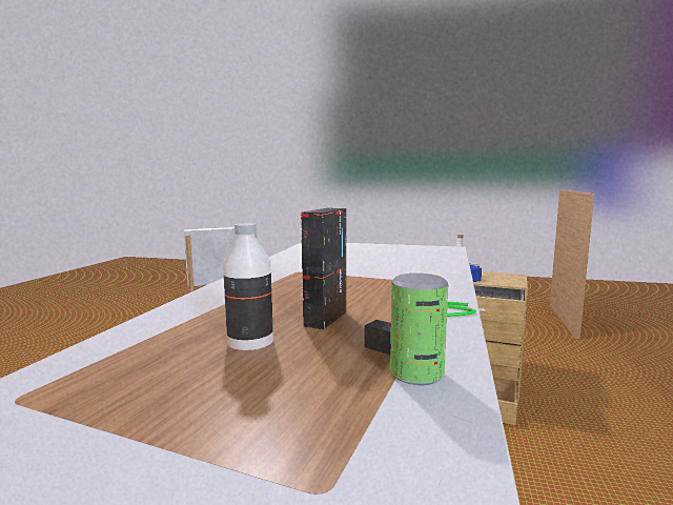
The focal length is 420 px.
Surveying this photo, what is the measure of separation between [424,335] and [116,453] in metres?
0.326

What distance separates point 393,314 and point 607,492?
161.8 centimetres

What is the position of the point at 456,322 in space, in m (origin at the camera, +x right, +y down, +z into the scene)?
(0.202, 0.117, 0.712)

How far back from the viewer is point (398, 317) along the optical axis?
1.623 feet

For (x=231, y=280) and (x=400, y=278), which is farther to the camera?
(x=231, y=280)

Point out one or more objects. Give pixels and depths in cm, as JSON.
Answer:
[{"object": "bottle", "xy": [247, 291], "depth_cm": 58.8}, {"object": "can", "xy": [419, 327], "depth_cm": 48.2}, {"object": "box", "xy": [324, 266], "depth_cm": 66.7}]

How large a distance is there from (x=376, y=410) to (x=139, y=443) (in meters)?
0.232

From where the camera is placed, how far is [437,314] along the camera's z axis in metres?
0.483

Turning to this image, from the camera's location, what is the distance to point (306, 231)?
2.176ft

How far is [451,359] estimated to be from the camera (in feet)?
1.869

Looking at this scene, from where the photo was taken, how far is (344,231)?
0.729 meters

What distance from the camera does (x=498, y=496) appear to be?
327mm

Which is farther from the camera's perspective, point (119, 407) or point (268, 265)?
point (268, 265)

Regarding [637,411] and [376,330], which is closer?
[376,330]

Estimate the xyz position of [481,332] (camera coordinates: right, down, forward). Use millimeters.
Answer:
(226, 126, 664)

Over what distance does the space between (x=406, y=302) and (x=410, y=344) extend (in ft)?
0.163

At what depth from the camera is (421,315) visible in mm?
479

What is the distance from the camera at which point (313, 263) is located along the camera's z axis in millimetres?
667
